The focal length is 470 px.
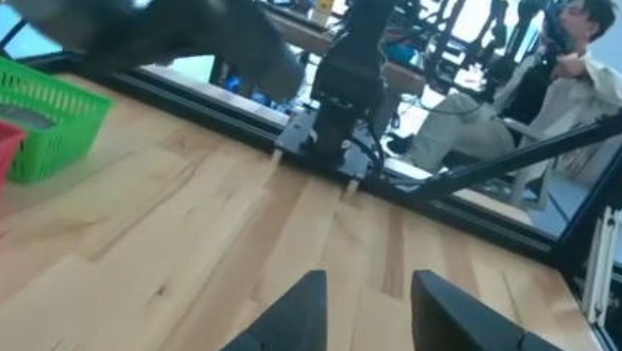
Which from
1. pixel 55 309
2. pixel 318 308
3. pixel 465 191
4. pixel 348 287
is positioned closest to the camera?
pixel 318 308

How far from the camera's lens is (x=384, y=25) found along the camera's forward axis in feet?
1.777

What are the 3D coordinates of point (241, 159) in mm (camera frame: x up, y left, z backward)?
(19, 86, -597)

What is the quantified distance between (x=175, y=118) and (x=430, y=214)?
14.43 inches

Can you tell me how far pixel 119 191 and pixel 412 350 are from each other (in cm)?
29.5

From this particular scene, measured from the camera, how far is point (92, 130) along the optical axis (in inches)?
18.20

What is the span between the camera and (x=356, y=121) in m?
0.622

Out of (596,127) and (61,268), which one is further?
(596,127)

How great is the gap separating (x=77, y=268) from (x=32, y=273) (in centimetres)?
2.7

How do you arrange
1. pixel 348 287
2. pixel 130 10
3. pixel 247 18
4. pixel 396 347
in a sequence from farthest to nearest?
pixel 348 287, pixel 396 347, pixel 130 10, pixel 247 18

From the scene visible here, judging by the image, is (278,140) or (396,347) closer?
(396,347)

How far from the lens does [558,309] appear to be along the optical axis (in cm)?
52.3

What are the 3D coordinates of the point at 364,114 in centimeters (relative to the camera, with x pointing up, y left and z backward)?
(7.8, -6.9, -60.7)

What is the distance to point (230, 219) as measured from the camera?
46.3 centimetres

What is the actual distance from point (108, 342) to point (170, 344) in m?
0.037

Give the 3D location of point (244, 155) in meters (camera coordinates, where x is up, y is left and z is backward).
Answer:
(0.025, 0.084, -0.612)

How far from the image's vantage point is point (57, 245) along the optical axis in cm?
35.0

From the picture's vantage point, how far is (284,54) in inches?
8.41

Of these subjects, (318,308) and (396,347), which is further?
(396,347)

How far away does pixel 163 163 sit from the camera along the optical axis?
51.8cm

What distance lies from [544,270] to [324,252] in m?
0.337

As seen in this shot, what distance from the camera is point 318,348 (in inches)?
3.10

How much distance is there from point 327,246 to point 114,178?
0.217m
